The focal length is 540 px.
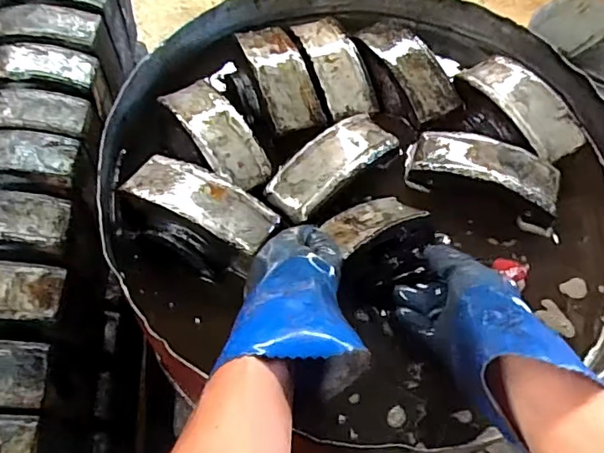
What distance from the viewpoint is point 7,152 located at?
1.987 ft

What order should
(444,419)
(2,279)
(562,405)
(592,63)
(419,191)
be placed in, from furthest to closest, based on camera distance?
(592,63)
(419,191)
(2,279)
(444,419)
(562,405)

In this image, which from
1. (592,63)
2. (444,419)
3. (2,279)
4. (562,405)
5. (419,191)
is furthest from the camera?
(592,63)

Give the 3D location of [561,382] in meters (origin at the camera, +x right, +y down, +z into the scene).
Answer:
(0.171, 0.102, 0.352)

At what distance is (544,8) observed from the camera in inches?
42.02

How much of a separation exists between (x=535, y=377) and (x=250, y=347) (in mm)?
193

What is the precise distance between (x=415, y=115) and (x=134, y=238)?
345mm

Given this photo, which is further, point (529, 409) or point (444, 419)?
point (444, 419)

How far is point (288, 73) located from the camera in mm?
620

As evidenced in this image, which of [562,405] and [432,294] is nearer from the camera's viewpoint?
[562,405]

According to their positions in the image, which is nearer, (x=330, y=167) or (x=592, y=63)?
(x=330, y=167)

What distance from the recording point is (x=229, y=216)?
52.5cm

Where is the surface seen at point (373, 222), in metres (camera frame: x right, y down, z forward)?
(0.071, -0.004, 0.530)

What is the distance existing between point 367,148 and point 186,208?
7.93 inches

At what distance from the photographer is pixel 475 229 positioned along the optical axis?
57.1cm

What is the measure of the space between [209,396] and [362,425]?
0.19 m

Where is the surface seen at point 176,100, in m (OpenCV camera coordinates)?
(-0.140, -0.141, 0.600)

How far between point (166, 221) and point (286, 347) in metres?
0.23

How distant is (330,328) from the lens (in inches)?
14.45

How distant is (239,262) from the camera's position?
54.2 centimetres

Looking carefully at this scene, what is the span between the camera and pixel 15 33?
2.265ft

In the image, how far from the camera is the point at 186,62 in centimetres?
67.2

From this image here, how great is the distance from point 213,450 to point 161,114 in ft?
1.48
